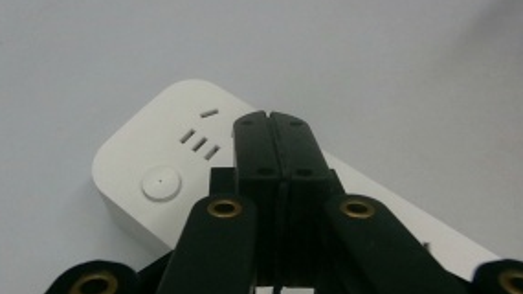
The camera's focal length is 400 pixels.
Any idea how wide the round button is (centimeters)? Reply in plain English.
=> 1.4 cm
Quick one: depth of the round button (centimeters)? Reply in plain English.
=> It's 14.8 cm away.
